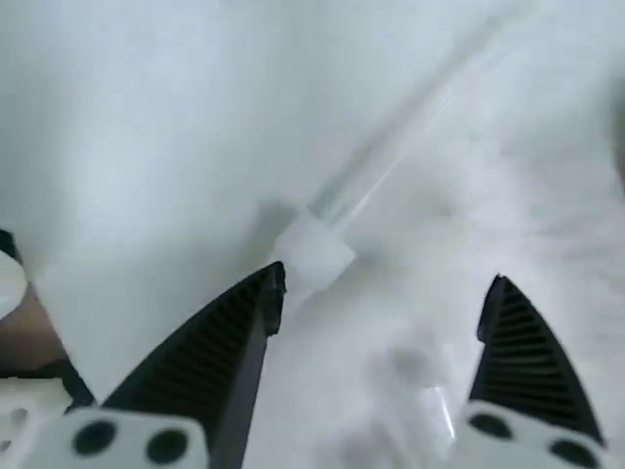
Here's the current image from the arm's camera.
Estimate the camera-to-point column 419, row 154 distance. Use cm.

16.8 centimeters

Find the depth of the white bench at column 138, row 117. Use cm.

17.3 centimeters

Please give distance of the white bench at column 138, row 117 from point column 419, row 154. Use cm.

11.0 centimeters

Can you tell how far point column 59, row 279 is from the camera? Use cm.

16.5 centimeters

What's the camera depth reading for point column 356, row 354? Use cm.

15.7 centimeters

